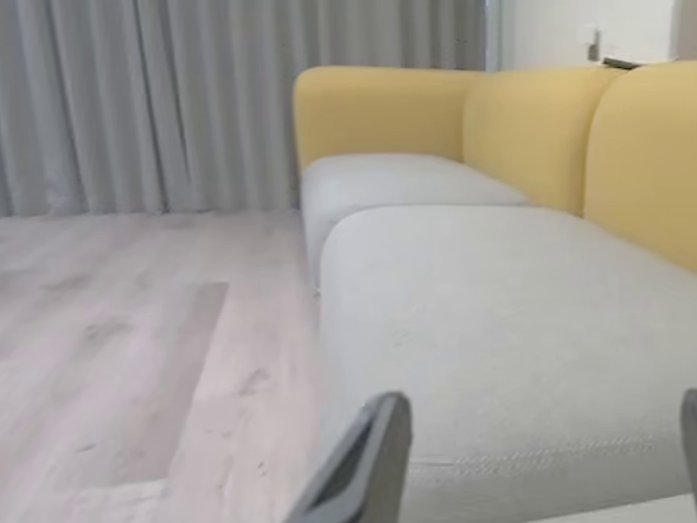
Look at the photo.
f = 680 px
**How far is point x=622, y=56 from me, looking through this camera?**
196.8 cm

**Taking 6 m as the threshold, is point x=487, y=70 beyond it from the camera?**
no

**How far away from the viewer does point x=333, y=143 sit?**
277.8 cm

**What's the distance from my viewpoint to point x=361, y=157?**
248.6 cm

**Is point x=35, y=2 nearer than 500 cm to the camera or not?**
yes

